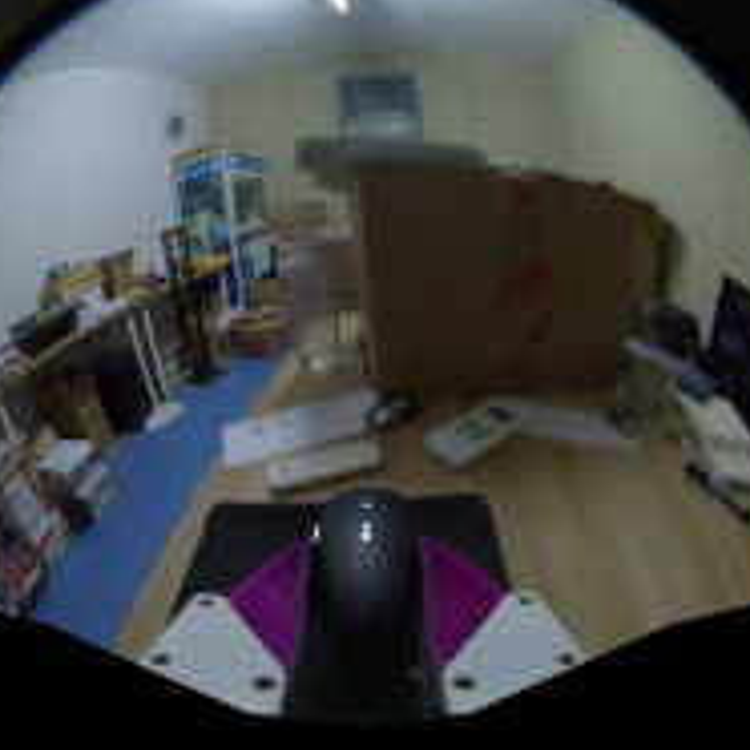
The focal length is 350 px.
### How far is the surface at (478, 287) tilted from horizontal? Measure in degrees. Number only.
90

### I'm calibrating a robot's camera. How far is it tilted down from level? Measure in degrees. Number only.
25

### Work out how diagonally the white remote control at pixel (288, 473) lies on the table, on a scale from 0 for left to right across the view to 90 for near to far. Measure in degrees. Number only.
19

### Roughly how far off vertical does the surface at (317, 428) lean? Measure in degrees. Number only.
90

